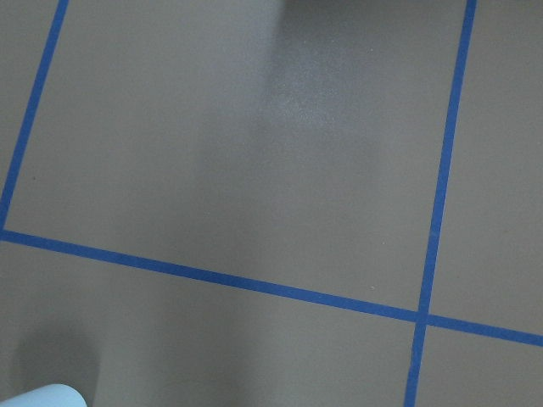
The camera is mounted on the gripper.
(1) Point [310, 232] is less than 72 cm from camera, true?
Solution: yes
